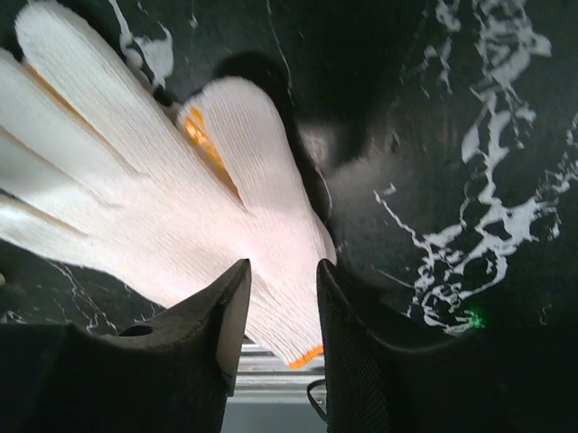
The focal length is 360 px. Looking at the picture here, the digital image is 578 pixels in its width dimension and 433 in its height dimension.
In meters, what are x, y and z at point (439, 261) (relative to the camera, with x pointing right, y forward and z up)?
(0.085, 0.200, -0.023)

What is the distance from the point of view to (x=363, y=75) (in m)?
0.142

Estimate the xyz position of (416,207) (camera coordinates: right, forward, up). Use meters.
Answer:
(0.064, 0.178, 0.006)

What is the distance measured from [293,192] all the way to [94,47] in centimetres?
9.8

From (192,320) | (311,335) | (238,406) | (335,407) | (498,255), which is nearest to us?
(192,320)

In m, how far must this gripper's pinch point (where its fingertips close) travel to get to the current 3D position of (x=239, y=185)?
0.044

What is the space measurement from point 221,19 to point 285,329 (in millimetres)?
170

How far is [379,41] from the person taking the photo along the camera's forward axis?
134 millimetres

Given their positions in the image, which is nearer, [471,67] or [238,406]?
[471,67]

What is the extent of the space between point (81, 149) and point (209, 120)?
2.55 inches

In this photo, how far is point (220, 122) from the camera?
0.147 m

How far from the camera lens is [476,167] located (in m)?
0.161

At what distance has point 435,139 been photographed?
0.155m

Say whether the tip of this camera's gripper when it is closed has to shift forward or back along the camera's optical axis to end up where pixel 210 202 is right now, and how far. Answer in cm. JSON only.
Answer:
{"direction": "forward", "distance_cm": 2.2}

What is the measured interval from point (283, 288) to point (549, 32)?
16.2 centimetres

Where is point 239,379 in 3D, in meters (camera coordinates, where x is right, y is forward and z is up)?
(-0.043, 0.307, -0.139)

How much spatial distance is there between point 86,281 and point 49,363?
24.6 centimetres

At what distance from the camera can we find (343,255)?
204mm

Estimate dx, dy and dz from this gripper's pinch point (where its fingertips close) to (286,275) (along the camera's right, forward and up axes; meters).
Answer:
(0.001, 0.045, -0.011)

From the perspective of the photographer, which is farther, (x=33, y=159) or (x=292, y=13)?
(x=33, y=159)

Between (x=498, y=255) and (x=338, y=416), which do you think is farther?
(x=498, y=255)

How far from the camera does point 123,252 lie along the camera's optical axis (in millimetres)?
199

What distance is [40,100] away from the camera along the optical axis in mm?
148

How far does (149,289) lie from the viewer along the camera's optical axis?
0.216 metres

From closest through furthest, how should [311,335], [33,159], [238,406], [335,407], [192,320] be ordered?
[192,320] < [335,407] < [33,159] < [311,335] < [238,406]

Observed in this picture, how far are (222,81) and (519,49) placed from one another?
0.113m

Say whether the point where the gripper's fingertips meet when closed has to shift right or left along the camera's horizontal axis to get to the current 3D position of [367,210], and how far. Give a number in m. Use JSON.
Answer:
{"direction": "right", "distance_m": 0.042}
